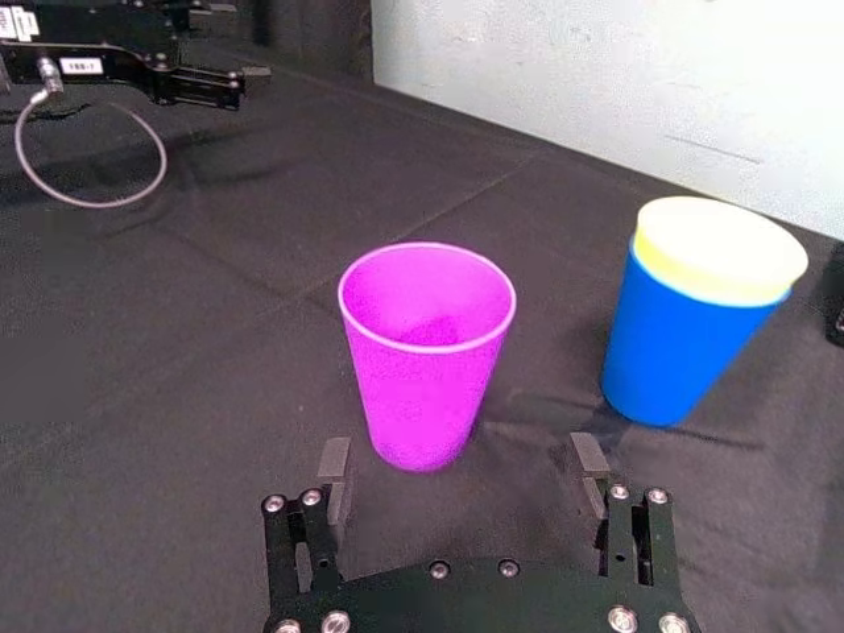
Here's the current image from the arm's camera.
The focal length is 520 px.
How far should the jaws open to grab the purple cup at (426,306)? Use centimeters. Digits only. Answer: 5.6
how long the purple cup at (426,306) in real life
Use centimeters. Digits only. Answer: 8.9
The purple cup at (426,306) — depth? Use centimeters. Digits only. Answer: 22.5
